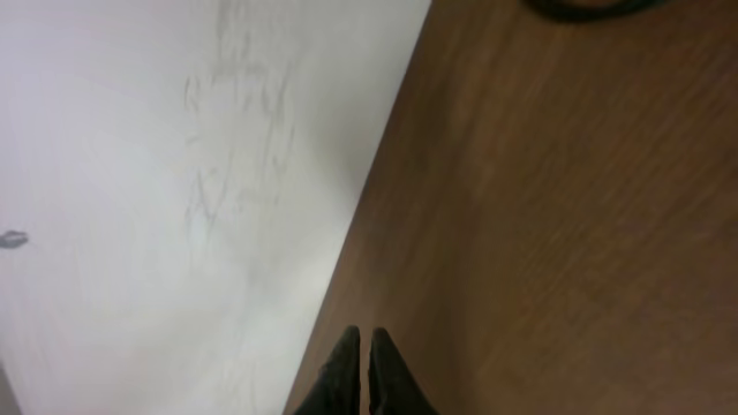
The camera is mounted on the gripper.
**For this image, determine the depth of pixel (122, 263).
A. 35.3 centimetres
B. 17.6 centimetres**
A

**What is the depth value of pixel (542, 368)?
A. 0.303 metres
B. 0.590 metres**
A

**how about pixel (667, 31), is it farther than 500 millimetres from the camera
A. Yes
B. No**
B

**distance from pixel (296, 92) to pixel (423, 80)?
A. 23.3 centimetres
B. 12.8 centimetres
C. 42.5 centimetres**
B

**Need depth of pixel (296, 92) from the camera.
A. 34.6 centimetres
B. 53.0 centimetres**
A

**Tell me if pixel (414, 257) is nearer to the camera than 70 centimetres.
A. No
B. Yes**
B

